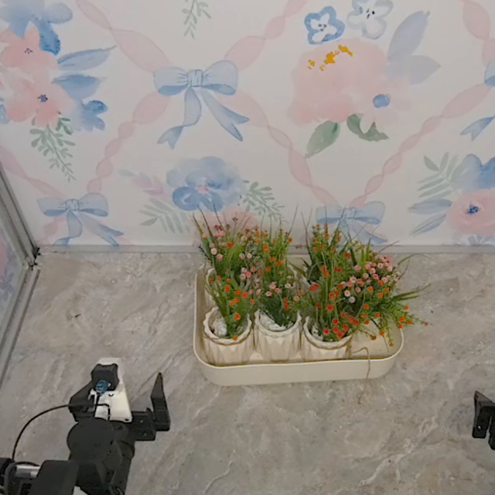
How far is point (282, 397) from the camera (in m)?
1.01
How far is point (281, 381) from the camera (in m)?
1.03
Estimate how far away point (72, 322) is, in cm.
111.8
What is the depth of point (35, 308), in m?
1.14
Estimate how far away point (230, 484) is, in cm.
91.4
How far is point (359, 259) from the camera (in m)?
1.00
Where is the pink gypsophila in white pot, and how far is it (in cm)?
(227, 247), 100.1 cm
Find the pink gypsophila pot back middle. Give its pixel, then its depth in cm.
(279, 316), 101.7 cm
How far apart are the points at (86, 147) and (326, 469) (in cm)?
72.3
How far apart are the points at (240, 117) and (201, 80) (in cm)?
9.6
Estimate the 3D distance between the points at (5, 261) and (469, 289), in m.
0.96
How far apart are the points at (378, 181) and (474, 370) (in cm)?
40.6
